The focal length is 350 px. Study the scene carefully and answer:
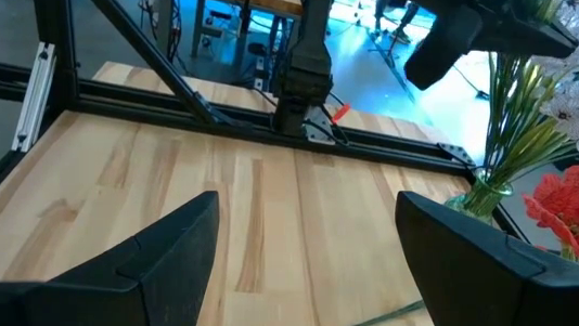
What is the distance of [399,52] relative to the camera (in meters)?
3.82

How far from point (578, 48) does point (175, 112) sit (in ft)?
1.75

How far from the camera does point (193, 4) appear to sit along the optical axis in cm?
269.5

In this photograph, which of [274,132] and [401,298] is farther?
[274,132]

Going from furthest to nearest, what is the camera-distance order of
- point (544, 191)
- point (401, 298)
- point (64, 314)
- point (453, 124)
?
point (453, 124) > point (401, 298) > point (544, 191) > point (64, 314)

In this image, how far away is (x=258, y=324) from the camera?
36.3cm

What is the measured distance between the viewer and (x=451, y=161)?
698 mm

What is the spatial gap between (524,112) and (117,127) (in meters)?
0.55

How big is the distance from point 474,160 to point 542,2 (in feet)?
1.59

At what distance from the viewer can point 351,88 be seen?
2.94 metres

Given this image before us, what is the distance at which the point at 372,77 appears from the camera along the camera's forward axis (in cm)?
326.4

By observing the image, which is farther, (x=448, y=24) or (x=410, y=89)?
(x=410, y=89)

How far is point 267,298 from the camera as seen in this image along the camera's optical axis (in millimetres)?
388

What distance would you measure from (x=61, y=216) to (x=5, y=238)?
54 millimetres

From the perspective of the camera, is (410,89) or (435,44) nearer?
(435,44)

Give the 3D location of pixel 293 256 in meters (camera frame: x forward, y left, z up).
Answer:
(0.441, -0.004, -0.115)

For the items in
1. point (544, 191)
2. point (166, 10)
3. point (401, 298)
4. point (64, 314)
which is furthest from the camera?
point (166, 10)

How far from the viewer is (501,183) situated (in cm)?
42.8

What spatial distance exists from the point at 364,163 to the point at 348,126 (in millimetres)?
117

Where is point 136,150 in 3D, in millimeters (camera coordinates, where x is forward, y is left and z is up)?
(518, 228, 20)

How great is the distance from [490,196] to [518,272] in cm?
43.5

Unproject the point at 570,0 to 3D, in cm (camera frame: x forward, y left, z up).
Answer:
(29.0, -23.4, 13.5)

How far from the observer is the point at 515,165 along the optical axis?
39.9cm
